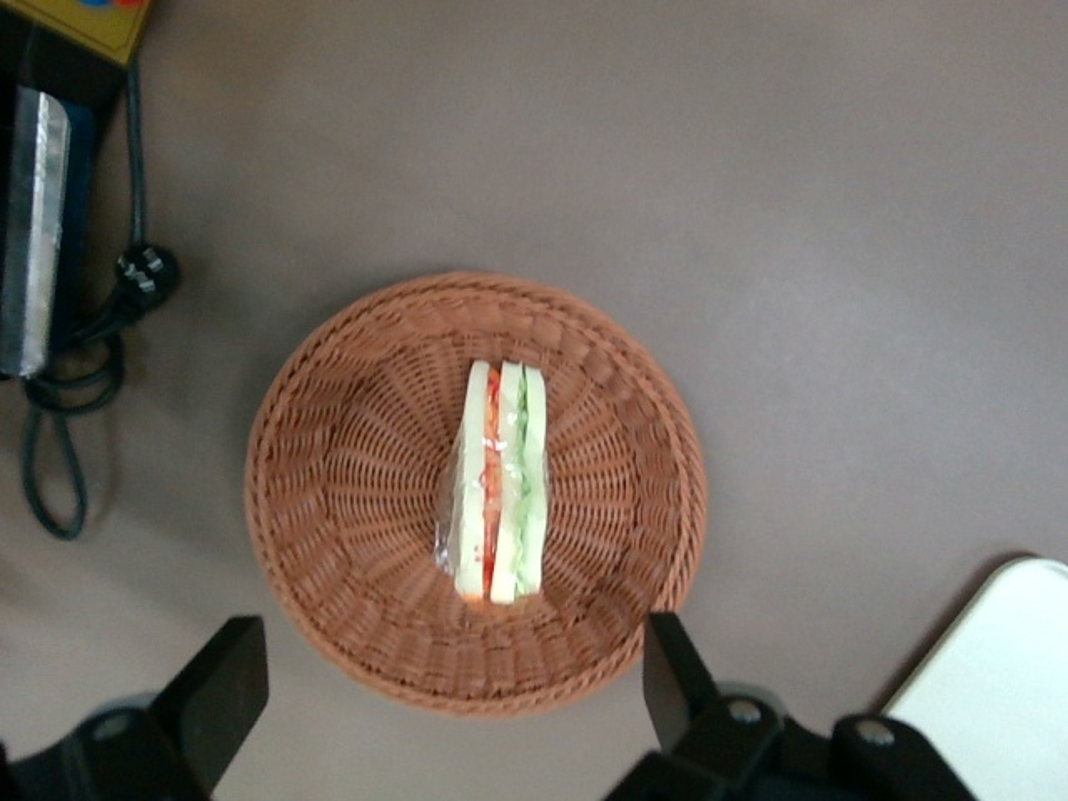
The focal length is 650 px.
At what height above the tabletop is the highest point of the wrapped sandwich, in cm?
12.6 cm.
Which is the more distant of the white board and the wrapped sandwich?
The white board.
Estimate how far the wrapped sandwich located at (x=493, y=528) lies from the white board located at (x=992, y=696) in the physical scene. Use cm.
40.0 cm.
